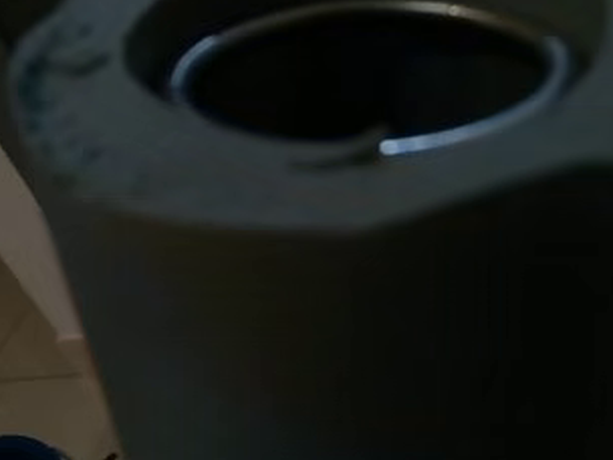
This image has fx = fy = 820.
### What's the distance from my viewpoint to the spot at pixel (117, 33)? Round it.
7 centimetres.

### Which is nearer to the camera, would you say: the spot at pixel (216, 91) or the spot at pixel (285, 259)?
The spot at pixel (285, 259).

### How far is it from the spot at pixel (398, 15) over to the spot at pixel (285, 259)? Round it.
4 centimetres.

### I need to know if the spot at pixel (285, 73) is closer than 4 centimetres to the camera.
No.

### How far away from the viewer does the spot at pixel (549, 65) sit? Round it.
7 centimetres.

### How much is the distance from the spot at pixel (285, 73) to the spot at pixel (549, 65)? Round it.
3 centimetres.

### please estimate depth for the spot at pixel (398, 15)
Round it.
8 centimetres.

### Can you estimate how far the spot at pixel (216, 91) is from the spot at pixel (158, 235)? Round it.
3 centimetres.

